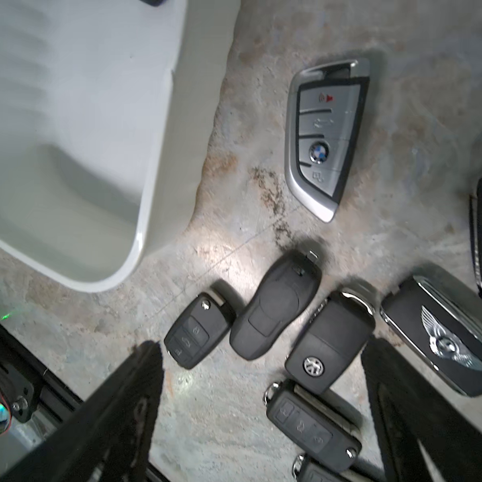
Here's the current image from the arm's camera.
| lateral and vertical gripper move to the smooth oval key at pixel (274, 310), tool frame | Right 10 millimetres / down 21 millimetres. |
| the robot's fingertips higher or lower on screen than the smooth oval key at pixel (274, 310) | Lower. |
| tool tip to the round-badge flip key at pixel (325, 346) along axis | 56 millimetres. |
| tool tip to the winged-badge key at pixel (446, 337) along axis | 42 millimetres. |
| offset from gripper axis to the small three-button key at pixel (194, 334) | Left 44 millimetres / down 52 millimetres. |
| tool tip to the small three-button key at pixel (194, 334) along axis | 78 millimetres. |
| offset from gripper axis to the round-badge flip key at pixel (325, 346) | Right 41 millimetres / down 37 millimetres. |
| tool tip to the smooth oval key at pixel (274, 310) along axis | 66 millimetres. |
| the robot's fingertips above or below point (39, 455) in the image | Above. |
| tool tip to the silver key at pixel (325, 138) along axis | 89 millimetres. |
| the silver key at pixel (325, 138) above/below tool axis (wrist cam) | Up 68 millimetres. |
